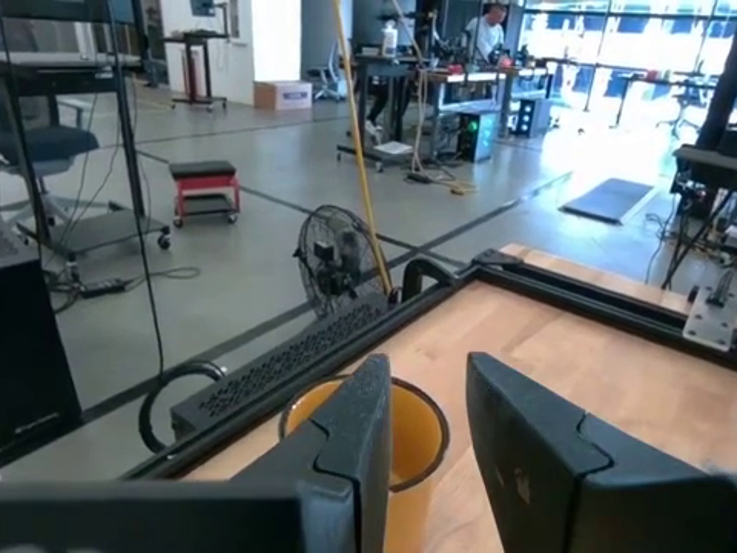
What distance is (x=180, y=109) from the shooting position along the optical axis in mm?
6172

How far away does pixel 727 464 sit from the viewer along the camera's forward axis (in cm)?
44.6

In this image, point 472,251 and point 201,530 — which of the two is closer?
point 201,530

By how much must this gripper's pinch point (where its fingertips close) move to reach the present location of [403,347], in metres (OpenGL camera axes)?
(0.029, -0.065, -0.482)

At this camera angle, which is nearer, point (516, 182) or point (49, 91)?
point (49, 91)

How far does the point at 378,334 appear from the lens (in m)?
0.594

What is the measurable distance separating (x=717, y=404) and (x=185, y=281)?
2.427 meters

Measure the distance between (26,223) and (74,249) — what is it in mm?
443

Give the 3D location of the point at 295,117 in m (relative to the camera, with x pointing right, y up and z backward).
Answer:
(-0.930, 2.034, -6.405)

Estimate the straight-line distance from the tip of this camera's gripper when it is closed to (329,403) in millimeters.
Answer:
35

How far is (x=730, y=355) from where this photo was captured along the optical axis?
580 millimetres

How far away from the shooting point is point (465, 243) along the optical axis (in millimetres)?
3227

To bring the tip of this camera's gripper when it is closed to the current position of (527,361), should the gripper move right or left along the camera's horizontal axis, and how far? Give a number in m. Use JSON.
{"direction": "right", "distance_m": 0.174}

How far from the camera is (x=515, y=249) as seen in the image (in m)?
0.891

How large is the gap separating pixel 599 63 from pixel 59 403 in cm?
527.5

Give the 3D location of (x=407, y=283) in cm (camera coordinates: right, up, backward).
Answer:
(5.9, -1.1, -74.6)

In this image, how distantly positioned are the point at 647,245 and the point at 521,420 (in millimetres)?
3753

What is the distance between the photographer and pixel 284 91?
21.302 ft

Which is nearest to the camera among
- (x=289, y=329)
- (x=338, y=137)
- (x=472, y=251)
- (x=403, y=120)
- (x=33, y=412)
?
(x=33, y=412)

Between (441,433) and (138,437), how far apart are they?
5.156 feet

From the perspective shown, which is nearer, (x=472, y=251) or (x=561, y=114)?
(x=472, y=251)

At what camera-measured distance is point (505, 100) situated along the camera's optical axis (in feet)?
18.002

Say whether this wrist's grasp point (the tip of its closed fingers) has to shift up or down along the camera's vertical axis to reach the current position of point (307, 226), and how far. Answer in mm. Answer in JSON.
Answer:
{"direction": "up", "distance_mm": 218}

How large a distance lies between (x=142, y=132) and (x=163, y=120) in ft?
1.880

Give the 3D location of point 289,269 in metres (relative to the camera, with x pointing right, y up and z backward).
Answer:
(-0.433, 0.037, -2.754)

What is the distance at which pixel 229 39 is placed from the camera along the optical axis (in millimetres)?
6273

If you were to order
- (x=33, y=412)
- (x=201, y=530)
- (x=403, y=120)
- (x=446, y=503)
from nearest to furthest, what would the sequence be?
(x=201, y=530)
(x=446, y=503)
(x=33, y=412)
(x=403, y=120)
